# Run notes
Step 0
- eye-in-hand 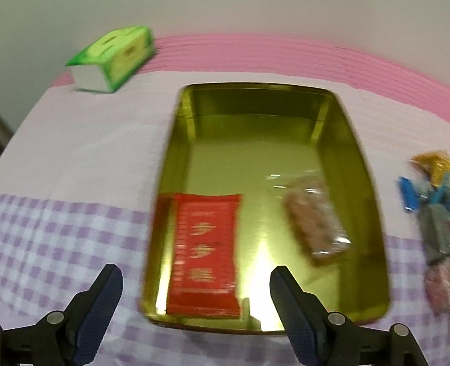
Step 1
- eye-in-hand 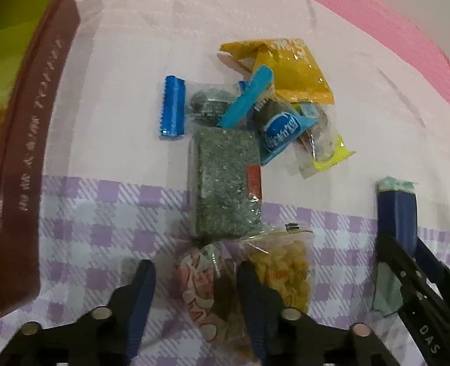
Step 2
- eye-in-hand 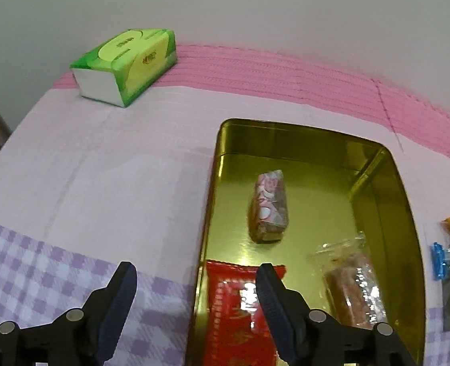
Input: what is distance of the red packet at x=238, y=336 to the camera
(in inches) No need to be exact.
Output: About 6 inches
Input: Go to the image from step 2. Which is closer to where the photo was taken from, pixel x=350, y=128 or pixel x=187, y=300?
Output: Pixel x=187, y=300
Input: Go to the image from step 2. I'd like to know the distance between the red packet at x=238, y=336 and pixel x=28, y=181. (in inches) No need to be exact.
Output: About 11 inches
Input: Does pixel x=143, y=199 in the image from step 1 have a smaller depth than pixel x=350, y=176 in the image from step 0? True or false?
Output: True
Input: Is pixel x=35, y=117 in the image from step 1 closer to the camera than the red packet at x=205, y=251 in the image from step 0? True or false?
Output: True
